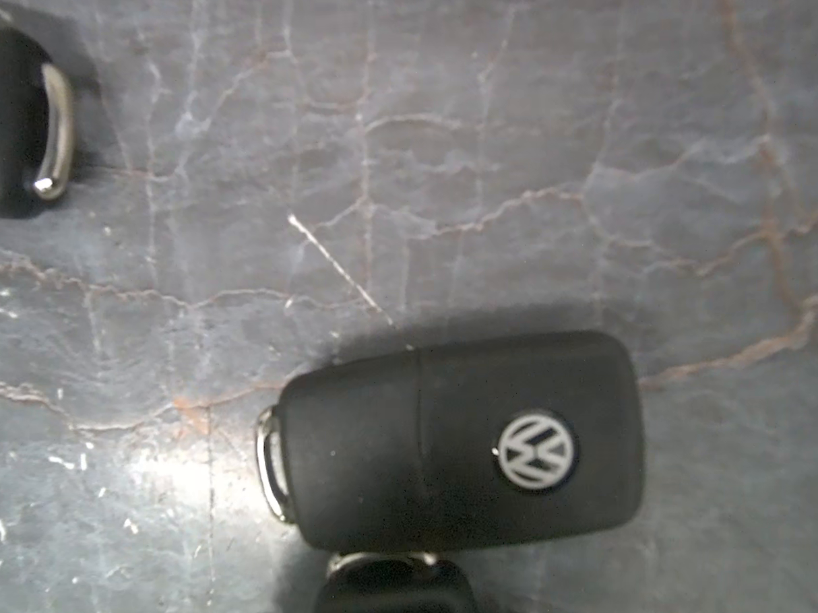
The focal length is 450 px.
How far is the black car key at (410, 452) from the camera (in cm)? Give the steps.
Real span ≈ 6.9 cm
Edges: (260, 471), (642, 425)
Span in the image = √((642 - 260)² + (471 - 425)²) = 385 px
Distance from the camera = focal length · real span / span in the image = 450 · 6.9 / 385 = 8.1 cm
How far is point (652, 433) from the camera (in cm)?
8.8
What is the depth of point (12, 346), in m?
0.103
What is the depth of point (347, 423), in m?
0.080
